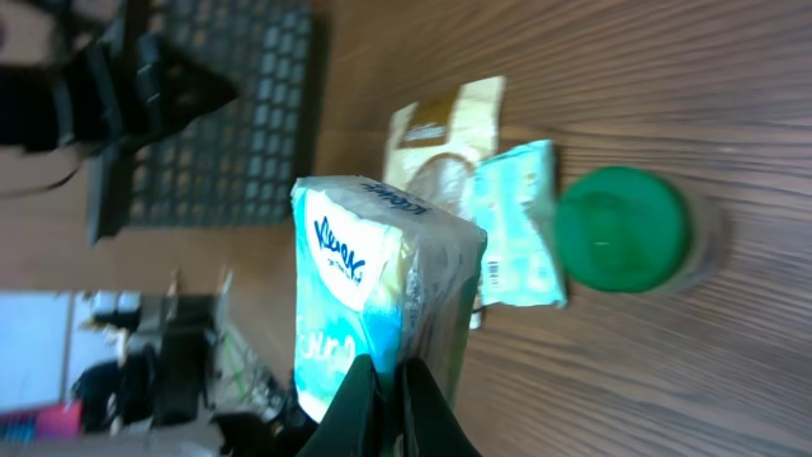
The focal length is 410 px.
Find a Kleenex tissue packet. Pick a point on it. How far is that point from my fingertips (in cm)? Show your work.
Where the fingertips would meet: pixel (401, 377), depth: about 9.5 cm
Kleenex tissue packet: pixel (514, 178), depth: about 31.8 cm
Forward = object depth - fingertip depth = 31.8 - 9.5 = 22.3 cm
Right of the fingertips: about 8.7 cm
Down from the fingertips: about -7.2 cm
Straight-line distance = sqrt(forward^2 + right^2 + down^2) = sqrt(22.3^2 + 8.7^2 + (-7.2)^2) = 25.0 cm
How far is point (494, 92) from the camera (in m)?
0.38
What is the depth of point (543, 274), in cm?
30.8
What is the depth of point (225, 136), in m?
0.55
